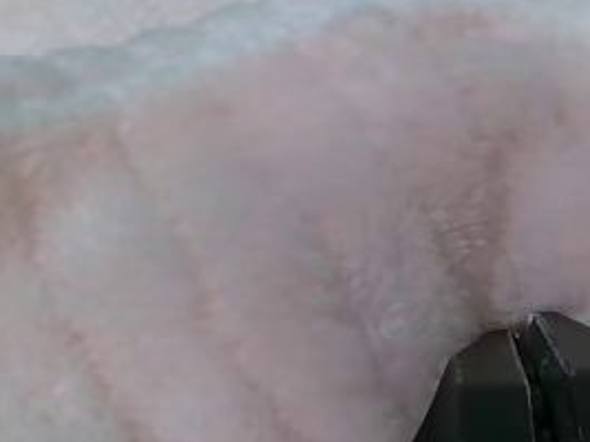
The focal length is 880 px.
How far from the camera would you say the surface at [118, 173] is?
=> Roughly 9.3 centimetres.
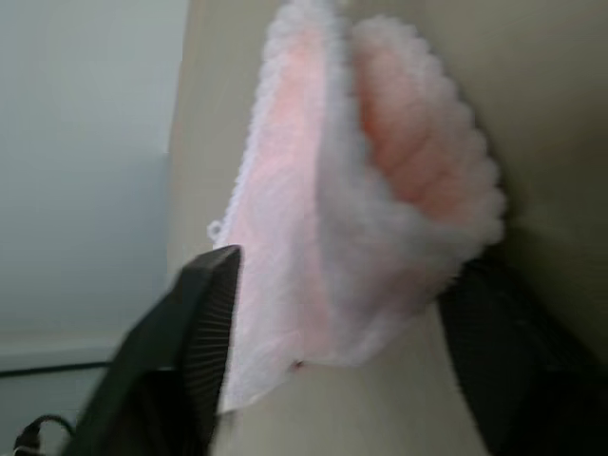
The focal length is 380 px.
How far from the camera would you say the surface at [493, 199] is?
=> Roughly 7.5 centimetres.
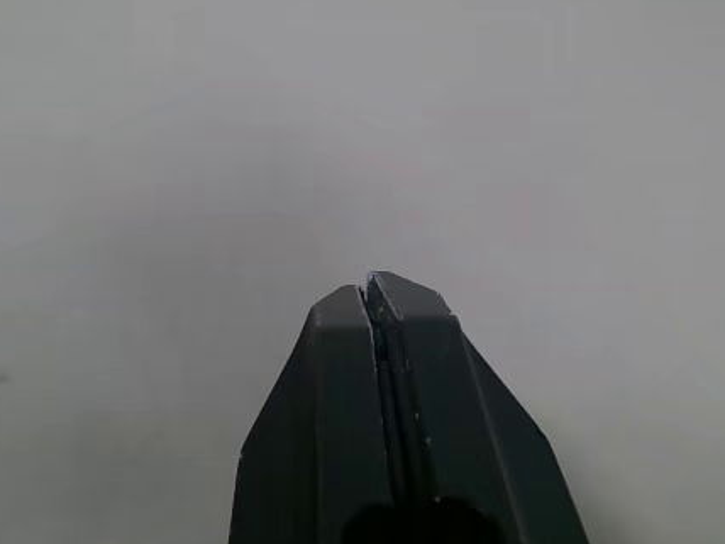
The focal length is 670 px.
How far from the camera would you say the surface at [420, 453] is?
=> Roughly 6.2 centimetres.
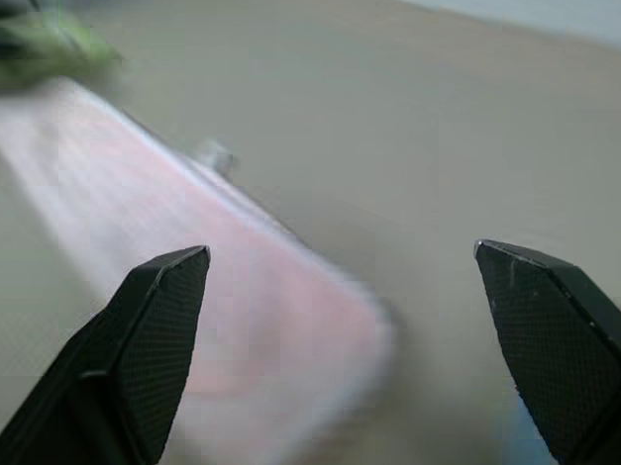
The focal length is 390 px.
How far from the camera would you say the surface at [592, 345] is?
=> Roughly 6.2 centimetres.
